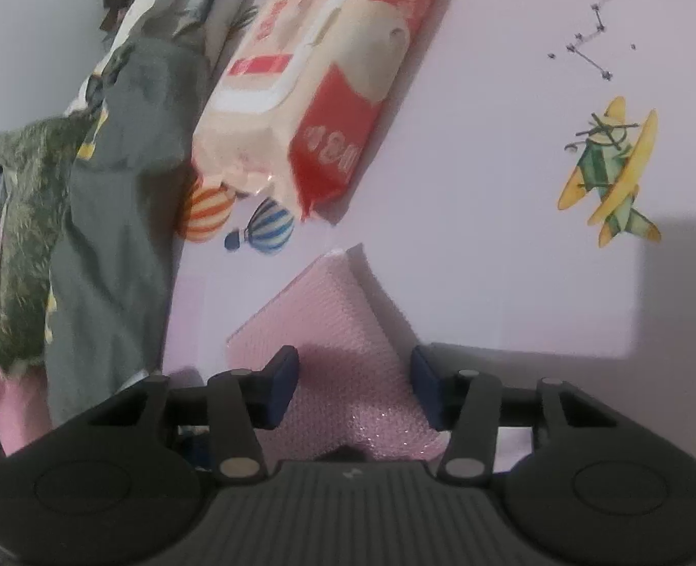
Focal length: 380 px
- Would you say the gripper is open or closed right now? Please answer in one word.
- Open
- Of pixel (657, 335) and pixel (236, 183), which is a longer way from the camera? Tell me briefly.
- Pixel (236, 183) is farther.
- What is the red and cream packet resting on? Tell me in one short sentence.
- It is resting on a pale surface printed with little pictures.
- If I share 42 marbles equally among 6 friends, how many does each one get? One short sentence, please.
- Each friend gets 7 marbles.
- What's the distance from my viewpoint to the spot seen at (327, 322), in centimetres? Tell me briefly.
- Its depth is about 15.3 cm.
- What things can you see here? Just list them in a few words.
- Pink cloth, red and cream packet, bunched fabrics, printed surface, black gripper
